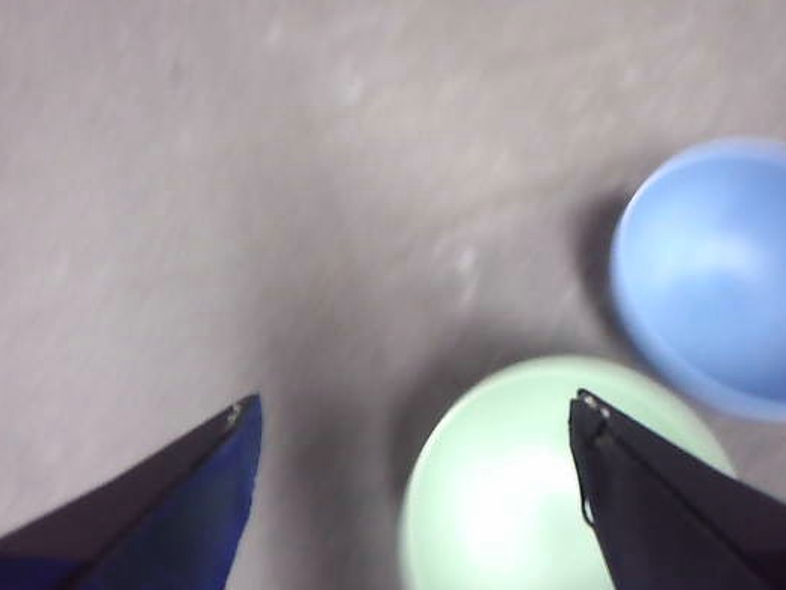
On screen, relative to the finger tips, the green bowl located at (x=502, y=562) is lower.
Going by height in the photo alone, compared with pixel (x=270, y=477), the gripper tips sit higher.
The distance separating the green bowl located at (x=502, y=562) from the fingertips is 25.9 centimetres.
